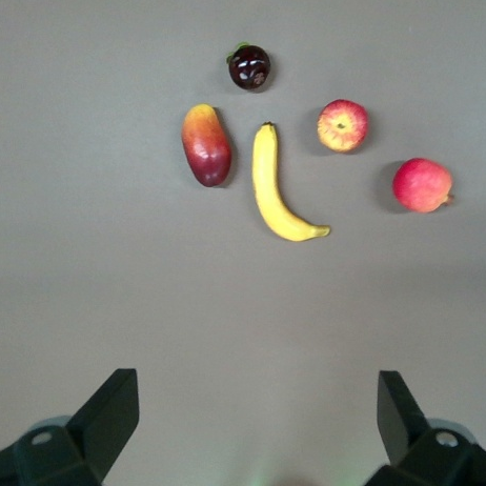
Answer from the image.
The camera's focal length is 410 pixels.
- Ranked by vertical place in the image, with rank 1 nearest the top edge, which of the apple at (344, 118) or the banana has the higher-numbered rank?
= the banana
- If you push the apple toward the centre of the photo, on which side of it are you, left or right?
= right
